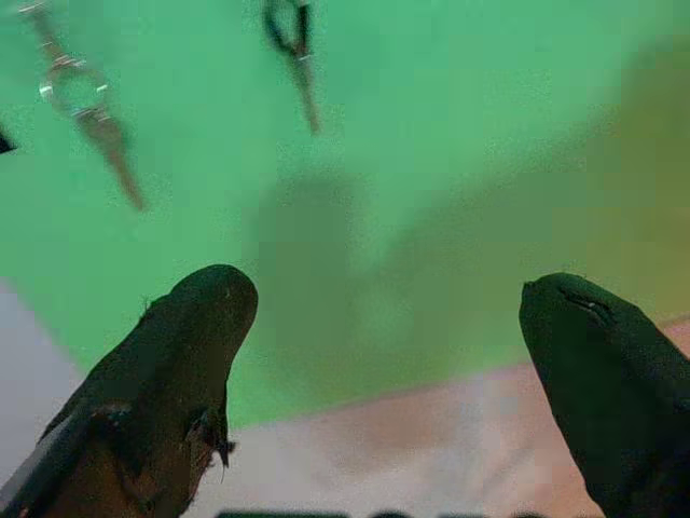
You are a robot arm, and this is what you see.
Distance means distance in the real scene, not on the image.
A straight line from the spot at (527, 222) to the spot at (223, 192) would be 7.2 inches long.
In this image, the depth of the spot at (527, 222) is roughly 10.7 inches.
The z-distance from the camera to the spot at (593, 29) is 8.5 inches.
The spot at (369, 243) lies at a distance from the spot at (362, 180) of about 1.6 inches.
